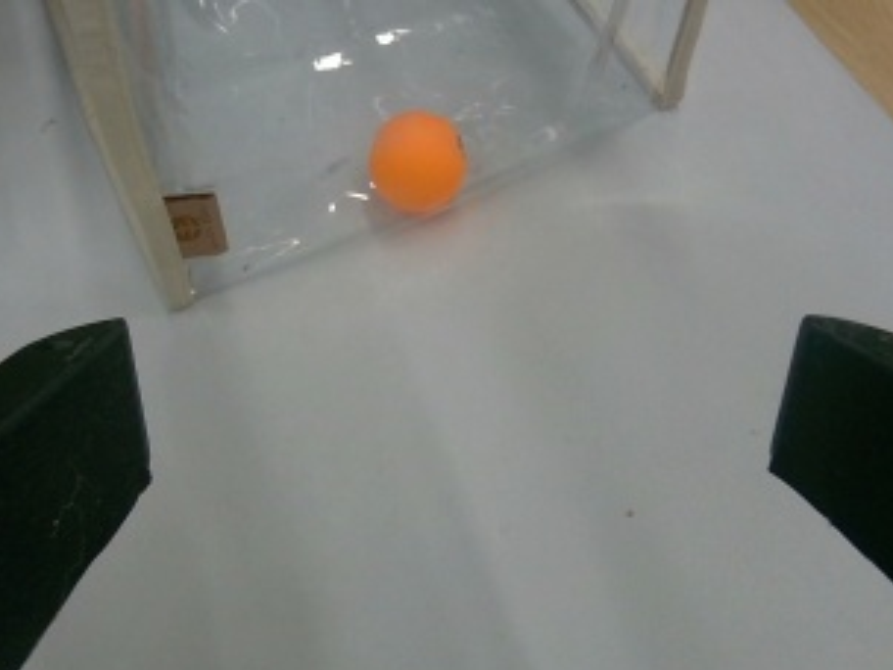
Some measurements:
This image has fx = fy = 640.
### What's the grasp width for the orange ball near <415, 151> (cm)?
Around 3.7 centimeters.

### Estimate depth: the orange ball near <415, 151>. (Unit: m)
Around 0.244 meters.

